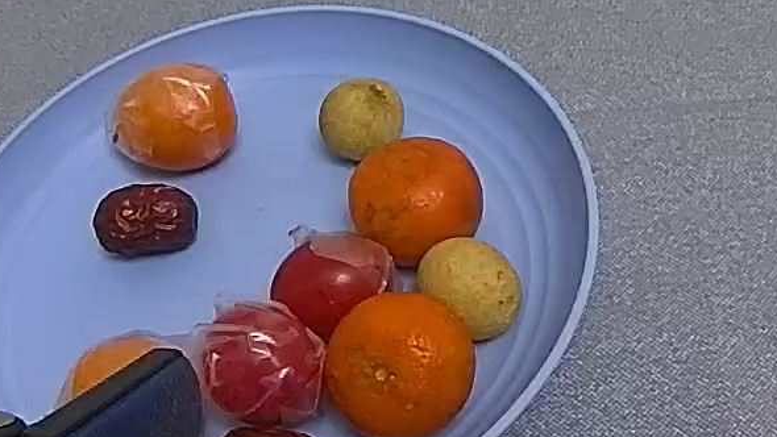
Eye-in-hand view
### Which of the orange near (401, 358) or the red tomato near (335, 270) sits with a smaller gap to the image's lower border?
The orange

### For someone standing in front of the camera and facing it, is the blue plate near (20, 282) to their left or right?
Right

